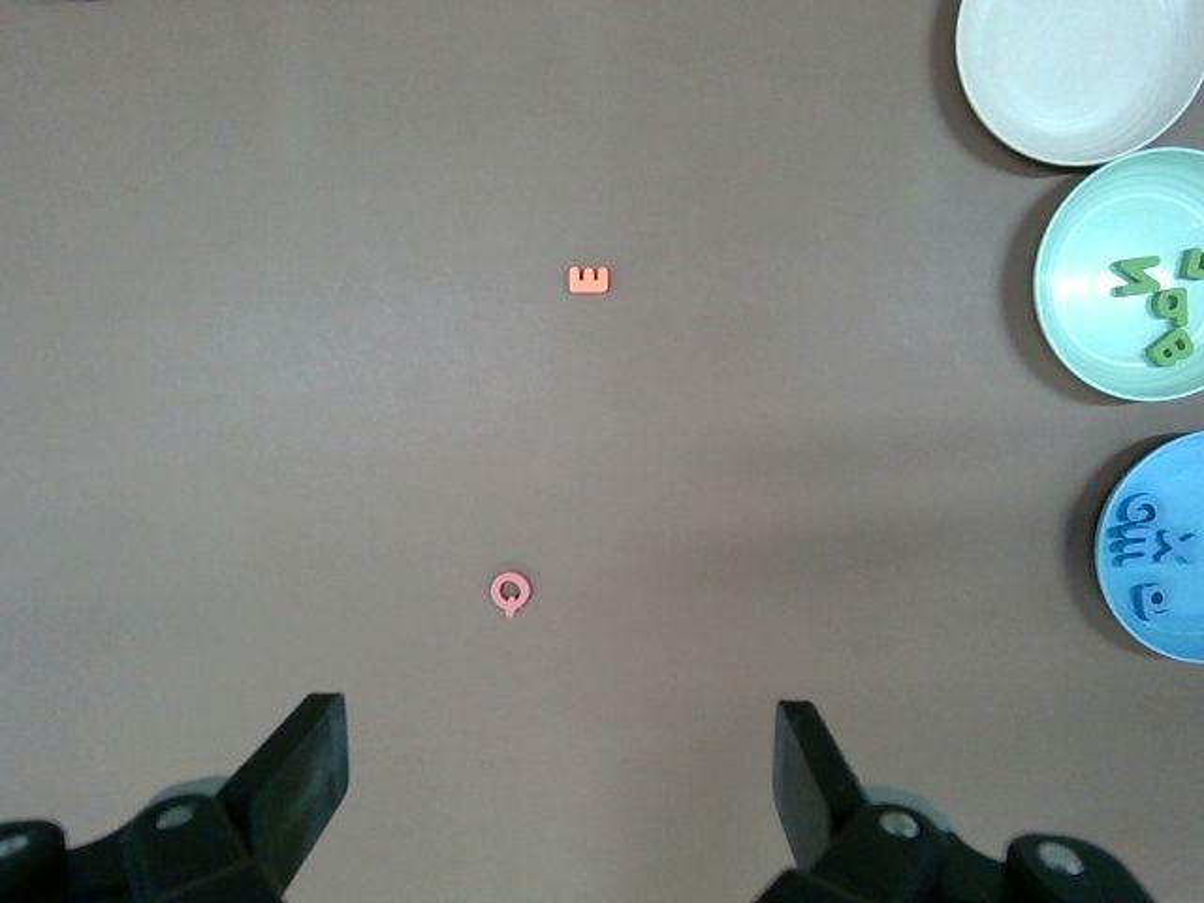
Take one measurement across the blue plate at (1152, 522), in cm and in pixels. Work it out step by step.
Physical size ≈ 16.0 cm
Opposite edges: (1149, 456), (1149, 646)
Size in pixels = 646 − 456 = 190 px
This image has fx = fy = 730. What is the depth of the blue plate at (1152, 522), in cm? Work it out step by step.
Depth = focal length × physical size / size in pixels = 730 × 16.0 / 190 = 61.5 cm
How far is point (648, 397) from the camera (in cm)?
61.5
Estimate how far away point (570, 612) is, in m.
0.633
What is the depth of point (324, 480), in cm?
62.4
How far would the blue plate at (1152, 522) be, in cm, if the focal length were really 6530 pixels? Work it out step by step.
Depth = focal length × physical size / size in pixels = 6530 × 16.0 / 190 = 549.9 cm
